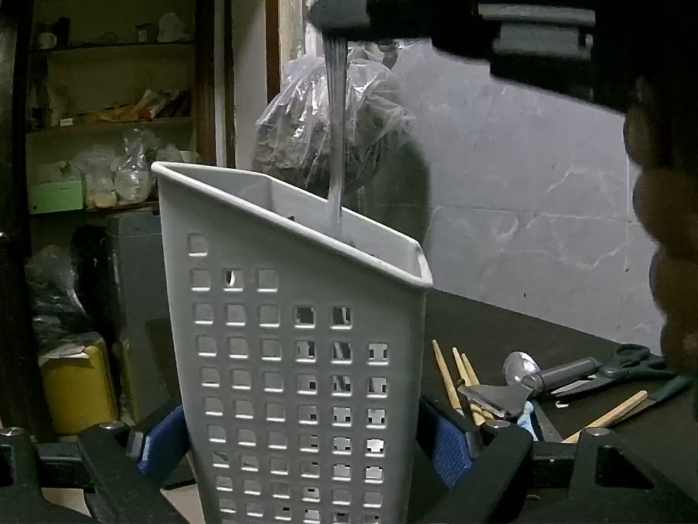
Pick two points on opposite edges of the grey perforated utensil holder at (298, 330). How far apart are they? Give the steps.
Physical span ~ 6.6 cm
Edge pixels: (175, 345), (421, 345)
Span in pixels = 421 - 175 = 246 px
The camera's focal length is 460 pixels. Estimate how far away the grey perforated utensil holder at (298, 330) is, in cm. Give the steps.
Depth = focal length * physical span / span in pixels = 460 * 6.6 / 246 = 12.3 cm
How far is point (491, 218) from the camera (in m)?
0.656
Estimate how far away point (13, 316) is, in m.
1.384
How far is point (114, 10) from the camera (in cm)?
178.8
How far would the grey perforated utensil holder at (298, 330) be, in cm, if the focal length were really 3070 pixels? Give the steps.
Depth = focal length * physical span / span in pixels = 3070 * 6.6 / 246 = 82.4 cm
